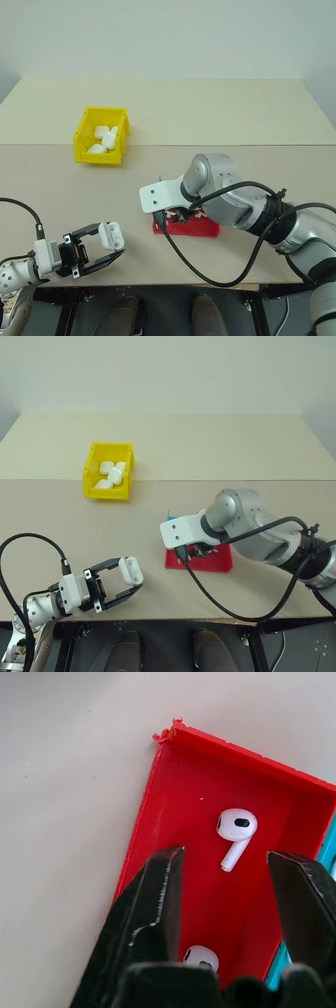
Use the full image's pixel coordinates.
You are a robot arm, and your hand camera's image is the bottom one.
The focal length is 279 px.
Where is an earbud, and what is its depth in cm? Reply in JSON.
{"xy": [232, 831], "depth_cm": 12.3}
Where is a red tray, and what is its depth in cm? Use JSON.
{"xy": [175, 799], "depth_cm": 12.4}
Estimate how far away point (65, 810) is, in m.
0.118
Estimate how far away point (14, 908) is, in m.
0.123
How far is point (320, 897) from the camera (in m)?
0.069
